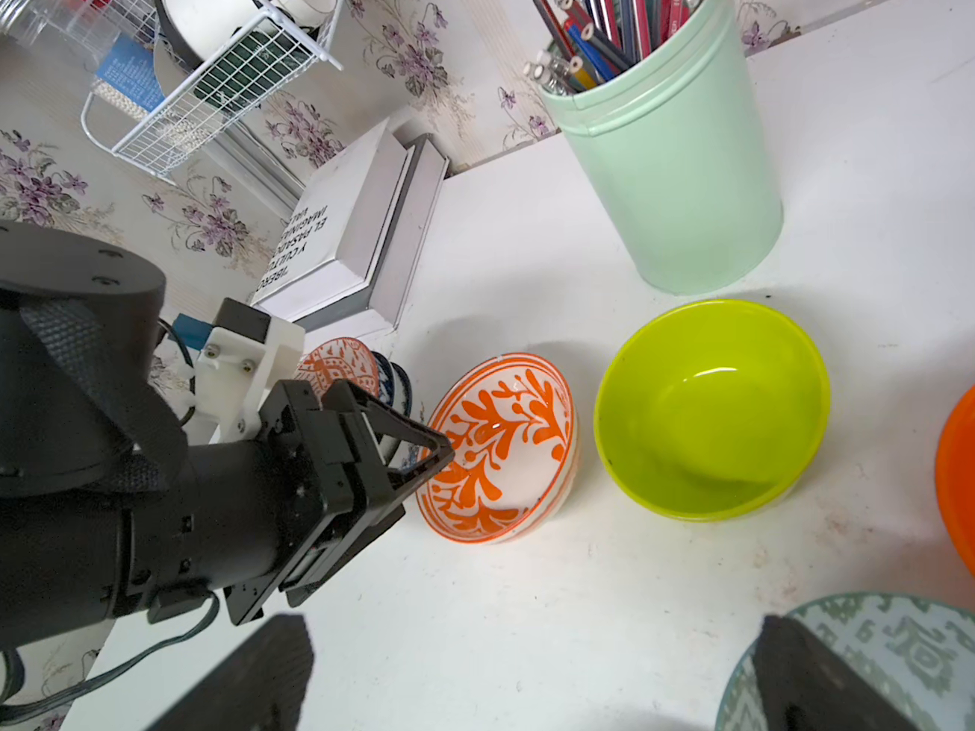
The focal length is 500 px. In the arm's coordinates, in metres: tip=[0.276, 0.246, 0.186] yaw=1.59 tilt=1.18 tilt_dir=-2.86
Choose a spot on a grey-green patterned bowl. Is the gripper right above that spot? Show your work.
Grey-green patterned bowl: at (966, 704)
Spot straight below the gripper: (709, 703)
Offset right in the image: about 0.077 m
Offset up in the image: about 0.000 m
Image right, in the arm's axes = (cos(yaw), sin(yaw)) = (cos(1.59), sin(1.59)) = (-0.019, 1.000)
Image up, in the arm's axes = (-sin(yaw), cos(yaw)) = (-1.000, -0.019)
Move = offset right * image right + offset up * image up = 0.077 * (-0.019, 1.000) + 0.000 * (-1.000, -0.019) = (-0.001, 0.077) m
New position = tip + move = (0.276, 0.246) + (-0.001, 0.077) = (0.275, 0.323) m
Length of the move = sqrt((-0.001)^2 + 0.077^2) = 0.077 m
Lined up (within 0.02 m)? 0.077 >= 0.02, so no
